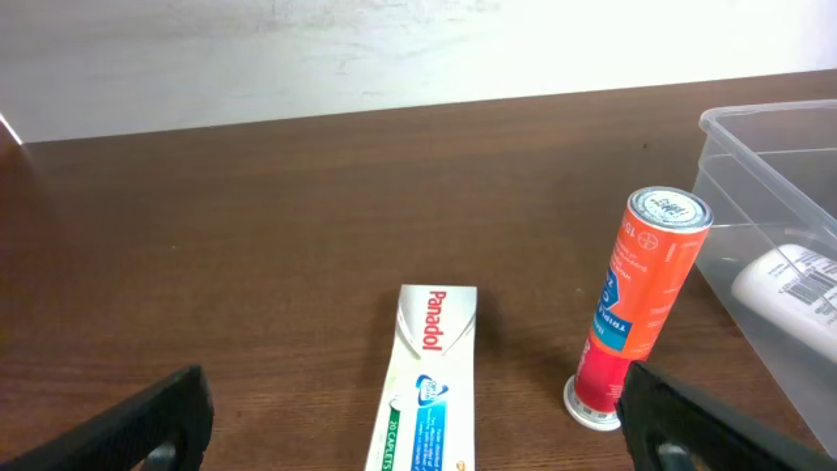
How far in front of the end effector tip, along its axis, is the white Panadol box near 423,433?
7.1 cm

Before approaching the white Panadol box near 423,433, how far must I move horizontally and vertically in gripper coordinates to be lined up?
0.2 cm to the right, 10.3 cm down

